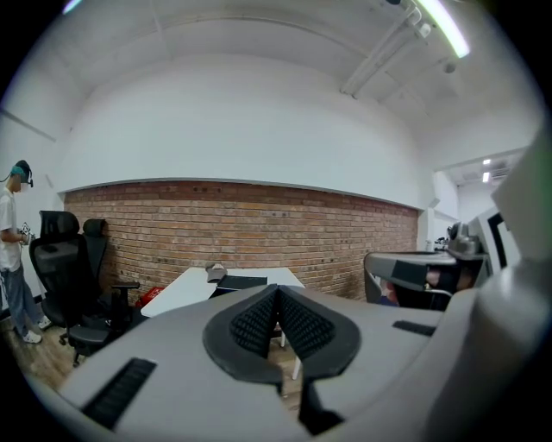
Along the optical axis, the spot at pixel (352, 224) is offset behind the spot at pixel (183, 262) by 354 millimeters.
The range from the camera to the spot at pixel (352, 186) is 1096 millimeters.
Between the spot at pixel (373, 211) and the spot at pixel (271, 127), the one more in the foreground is the spot at pixel (271, 127).
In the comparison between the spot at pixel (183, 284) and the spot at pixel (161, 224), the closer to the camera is the spot at pixel (183, 284).
